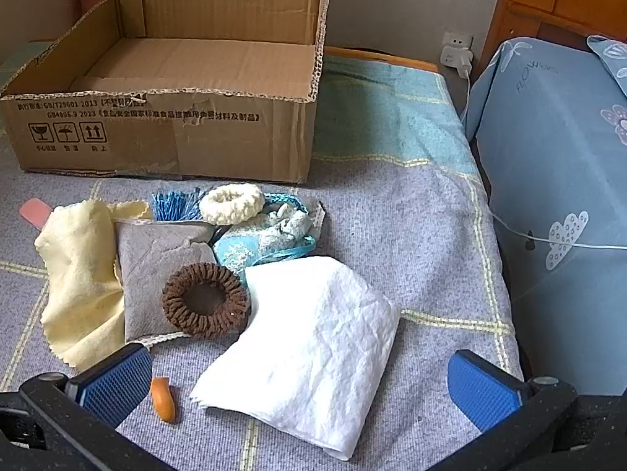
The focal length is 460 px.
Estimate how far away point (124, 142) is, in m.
0.32
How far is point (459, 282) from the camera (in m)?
0.30
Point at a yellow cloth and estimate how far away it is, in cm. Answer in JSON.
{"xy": [78, 277], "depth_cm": 24.3}
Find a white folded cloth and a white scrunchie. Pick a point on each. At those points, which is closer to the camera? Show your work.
White folded cloth: at (310, 351), depth ≈ 22.5 cm
White scrunchie: at (231, 203), depth ≈ 27.4 cm
Comparison: 22.5 < 27.4
Closer: white folded cloth
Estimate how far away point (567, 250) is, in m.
0.67
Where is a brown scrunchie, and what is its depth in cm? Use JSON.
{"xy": [206, 299], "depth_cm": 25.9}
